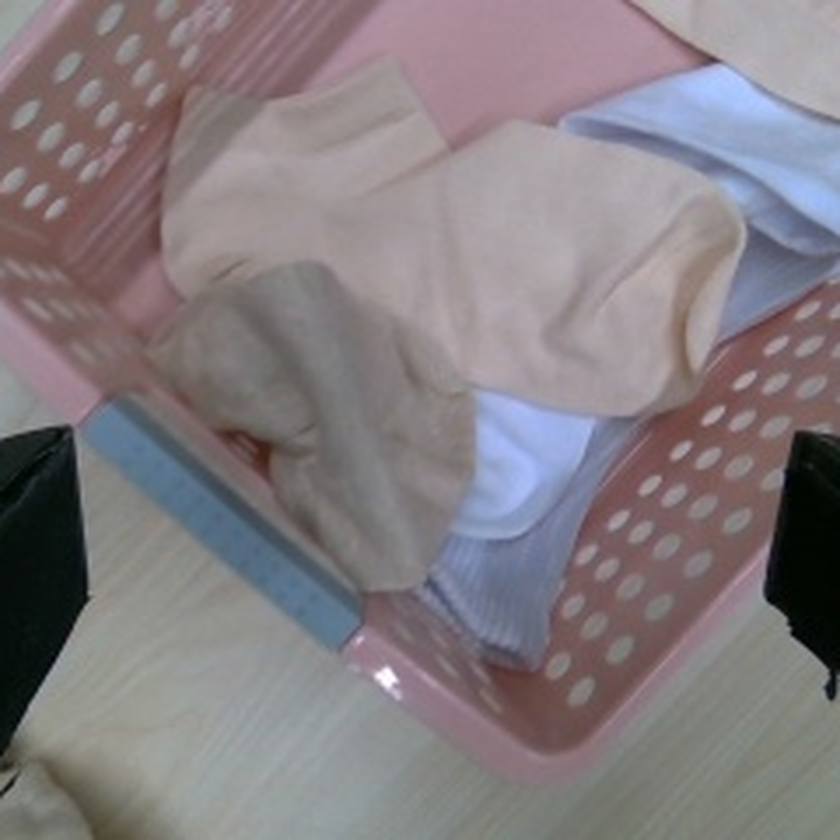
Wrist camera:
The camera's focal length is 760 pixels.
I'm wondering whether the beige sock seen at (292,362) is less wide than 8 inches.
yep
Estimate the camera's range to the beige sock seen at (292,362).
Estimated at 7.6 inches.
